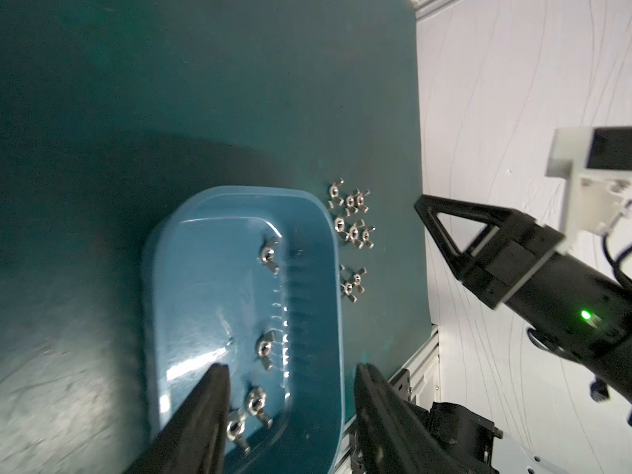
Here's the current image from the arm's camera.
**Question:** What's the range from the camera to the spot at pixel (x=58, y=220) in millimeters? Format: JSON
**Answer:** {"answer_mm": 144}

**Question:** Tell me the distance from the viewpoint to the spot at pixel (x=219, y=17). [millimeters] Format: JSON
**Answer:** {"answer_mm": 227}

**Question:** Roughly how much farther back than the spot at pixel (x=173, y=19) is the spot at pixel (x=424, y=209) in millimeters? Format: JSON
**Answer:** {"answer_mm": 63}

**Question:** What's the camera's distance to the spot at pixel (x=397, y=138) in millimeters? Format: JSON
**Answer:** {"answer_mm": 524}

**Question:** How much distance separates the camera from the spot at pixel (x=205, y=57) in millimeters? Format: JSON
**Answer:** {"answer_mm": 216}

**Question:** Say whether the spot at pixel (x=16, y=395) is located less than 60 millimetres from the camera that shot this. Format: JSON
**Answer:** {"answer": false}

